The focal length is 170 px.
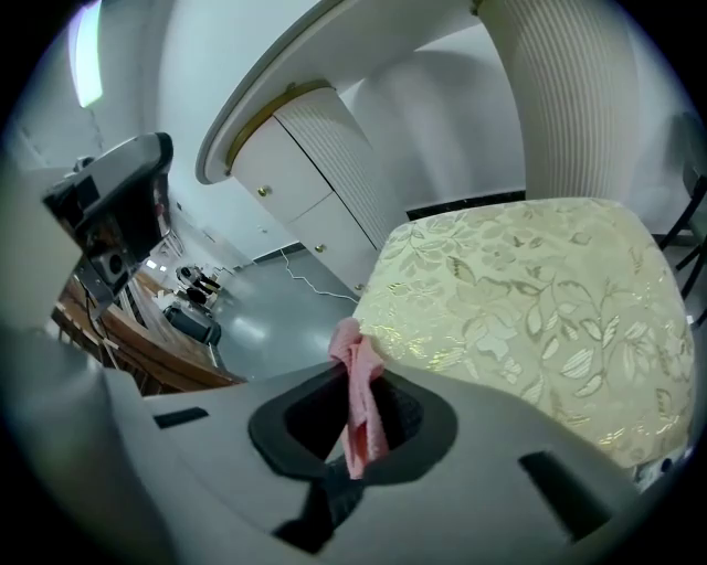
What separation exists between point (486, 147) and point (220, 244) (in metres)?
4.055

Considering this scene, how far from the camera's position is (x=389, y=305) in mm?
167

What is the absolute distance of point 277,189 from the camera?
364 millimetres

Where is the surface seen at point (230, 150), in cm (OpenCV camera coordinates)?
(-31.1, -31.5, 29.0)

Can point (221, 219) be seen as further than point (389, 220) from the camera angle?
Yes

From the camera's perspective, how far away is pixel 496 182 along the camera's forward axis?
544 millimetres

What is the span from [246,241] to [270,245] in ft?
1.781

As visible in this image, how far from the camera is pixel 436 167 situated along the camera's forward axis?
619 millimetres

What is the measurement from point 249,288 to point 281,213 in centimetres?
212.5

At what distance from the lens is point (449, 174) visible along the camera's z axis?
24.60 inches

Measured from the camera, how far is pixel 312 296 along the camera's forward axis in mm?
1103

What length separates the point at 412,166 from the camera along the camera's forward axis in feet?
2.174

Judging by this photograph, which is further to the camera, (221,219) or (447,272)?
(221,219)

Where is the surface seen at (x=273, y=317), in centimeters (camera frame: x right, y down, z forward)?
(-67.7, 32.1, 125.4)

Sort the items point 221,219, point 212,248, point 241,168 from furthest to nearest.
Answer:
1. point 212,248
2. point 221,219
3. point 241,168

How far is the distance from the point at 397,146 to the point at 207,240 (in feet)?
14.015

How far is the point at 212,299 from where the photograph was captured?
3.251 metres

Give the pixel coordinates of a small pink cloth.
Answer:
[349, 342]
